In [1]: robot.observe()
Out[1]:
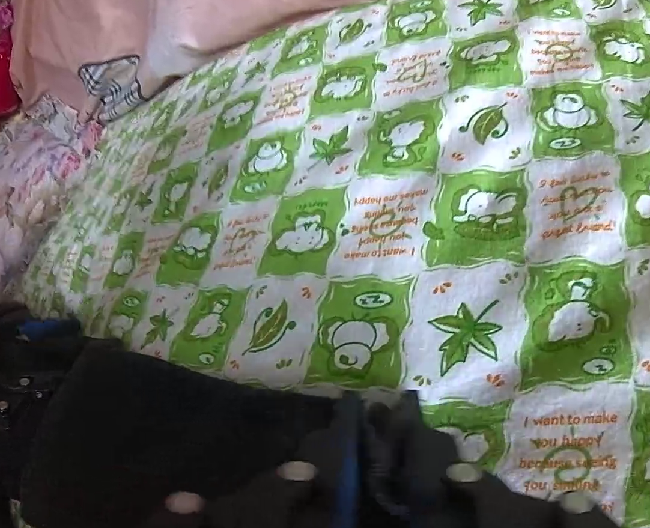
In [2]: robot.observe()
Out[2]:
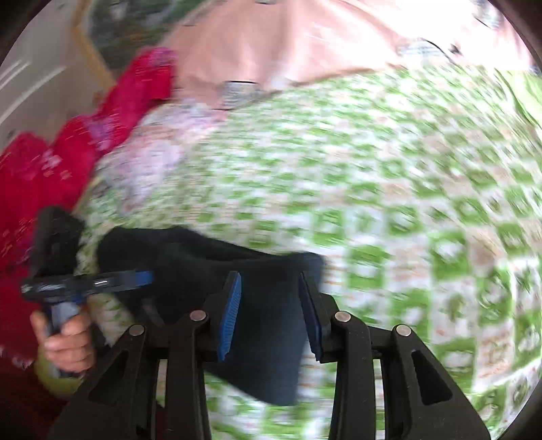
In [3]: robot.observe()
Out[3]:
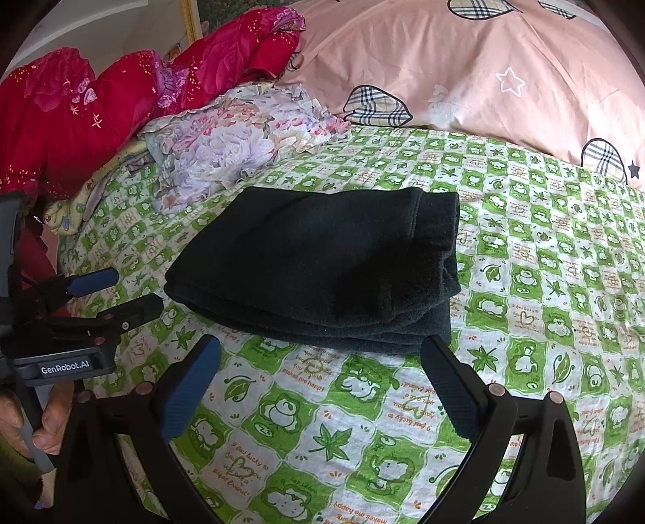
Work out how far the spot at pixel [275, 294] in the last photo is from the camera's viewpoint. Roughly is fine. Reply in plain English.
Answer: I'd estimate 0.16 m.
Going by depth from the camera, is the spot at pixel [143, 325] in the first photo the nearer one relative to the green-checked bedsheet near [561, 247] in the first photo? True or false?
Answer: False
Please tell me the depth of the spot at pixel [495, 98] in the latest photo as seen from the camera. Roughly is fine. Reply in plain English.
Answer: It's 0.27 m away.
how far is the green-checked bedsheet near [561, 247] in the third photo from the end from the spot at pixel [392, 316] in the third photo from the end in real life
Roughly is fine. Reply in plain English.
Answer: My estimate is 0.06 m.
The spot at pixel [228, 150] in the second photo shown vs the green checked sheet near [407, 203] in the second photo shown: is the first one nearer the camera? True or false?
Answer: False
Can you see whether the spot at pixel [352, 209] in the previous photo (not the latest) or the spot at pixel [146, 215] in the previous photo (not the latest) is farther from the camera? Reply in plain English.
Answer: My answer is the spot at pixel [146, 215] in the previous photo (not the latest).
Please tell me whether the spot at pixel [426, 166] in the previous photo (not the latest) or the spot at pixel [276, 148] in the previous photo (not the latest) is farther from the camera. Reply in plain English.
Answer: The farther one is the spot at pixel [276, 148] in the previous photo (not the latest).
